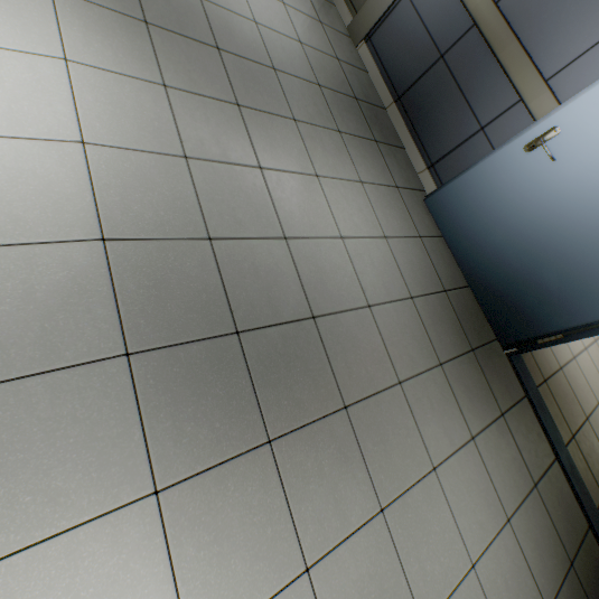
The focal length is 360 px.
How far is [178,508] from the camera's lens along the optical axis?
1276mm

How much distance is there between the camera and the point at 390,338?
2.35 meters

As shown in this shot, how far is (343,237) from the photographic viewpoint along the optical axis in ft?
8.06

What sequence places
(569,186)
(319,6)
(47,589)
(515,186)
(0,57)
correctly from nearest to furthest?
1. (47,589)
2. (0,57)
3. (569,186)
4. (515,186)
5. (319,6)

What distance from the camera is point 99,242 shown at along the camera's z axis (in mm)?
1435

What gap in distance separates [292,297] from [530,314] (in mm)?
2084

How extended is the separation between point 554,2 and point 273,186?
8.30 feet

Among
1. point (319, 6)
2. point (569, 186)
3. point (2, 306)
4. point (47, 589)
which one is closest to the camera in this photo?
point (47, 589)

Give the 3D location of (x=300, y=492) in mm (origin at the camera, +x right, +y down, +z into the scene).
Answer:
(-2, 830, 1588)

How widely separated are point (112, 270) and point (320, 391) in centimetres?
114

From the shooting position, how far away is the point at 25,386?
1.15 m

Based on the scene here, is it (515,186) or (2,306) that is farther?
(515,186)

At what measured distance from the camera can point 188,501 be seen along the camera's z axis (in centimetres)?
130

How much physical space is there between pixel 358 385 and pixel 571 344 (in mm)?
3514

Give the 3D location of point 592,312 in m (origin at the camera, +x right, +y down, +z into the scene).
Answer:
(2.05, 0.09, 2.67)

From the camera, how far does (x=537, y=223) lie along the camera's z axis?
2780 mm

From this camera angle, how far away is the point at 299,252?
2.14m

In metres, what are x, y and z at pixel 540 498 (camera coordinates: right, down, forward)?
(1.68, 1.39, 2.69)

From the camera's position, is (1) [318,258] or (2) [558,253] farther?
(2) [558,253]

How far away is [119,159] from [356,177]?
5.99 ft

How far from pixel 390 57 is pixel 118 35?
9.16 feet

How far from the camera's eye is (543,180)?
2700 mm

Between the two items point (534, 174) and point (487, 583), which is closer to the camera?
point (487, 583)
